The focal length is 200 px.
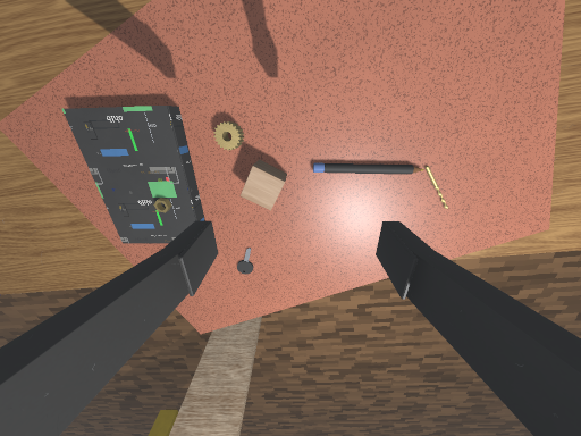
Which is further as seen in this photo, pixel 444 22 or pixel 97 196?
pixel 97 196

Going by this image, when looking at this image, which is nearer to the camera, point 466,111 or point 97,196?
point 466,111

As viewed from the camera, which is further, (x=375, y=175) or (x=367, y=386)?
(x=367, y=386)

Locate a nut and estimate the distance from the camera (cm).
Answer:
[160, 207], 25.9 cm

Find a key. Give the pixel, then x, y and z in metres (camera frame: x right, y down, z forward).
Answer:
(245, 263), at (-0.071, 0.073, 0.322)

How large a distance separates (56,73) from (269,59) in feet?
0.776

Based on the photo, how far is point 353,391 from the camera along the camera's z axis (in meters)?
2.026

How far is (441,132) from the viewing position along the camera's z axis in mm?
232

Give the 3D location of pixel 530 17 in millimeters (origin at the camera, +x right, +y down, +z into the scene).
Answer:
(222, -186, 188)

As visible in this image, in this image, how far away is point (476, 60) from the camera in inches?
7.99

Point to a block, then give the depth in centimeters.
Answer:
[263,184], 22.7 centimeters

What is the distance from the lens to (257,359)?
185.8cm

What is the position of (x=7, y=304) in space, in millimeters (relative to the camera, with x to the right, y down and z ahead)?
(-2333, 715, 1669)

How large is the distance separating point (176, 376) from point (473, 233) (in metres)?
2.744

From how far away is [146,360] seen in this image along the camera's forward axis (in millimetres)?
1939

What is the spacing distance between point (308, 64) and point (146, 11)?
0.164m

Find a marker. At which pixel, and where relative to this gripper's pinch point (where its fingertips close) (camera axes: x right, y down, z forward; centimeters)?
[365, 168], offset (8.7, -6.9, 14.1)

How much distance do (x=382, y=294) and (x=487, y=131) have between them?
1.454 meters

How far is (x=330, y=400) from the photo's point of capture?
2.120 meters

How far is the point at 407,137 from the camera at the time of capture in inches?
9.30

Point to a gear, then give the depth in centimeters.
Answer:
(225, 136), 23.4 centimeters

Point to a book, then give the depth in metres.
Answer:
(140, 168), 0.242 metres

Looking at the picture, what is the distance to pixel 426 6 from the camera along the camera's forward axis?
187 millimetres
